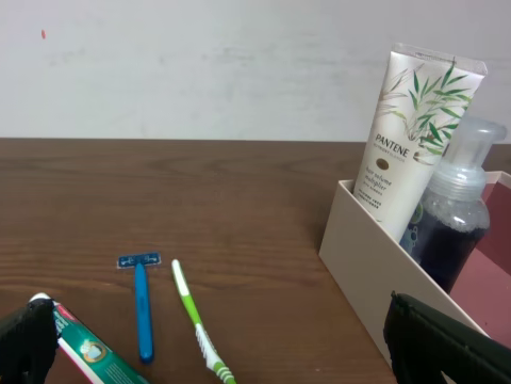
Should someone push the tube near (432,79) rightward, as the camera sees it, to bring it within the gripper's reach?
No.
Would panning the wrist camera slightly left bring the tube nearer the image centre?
No.
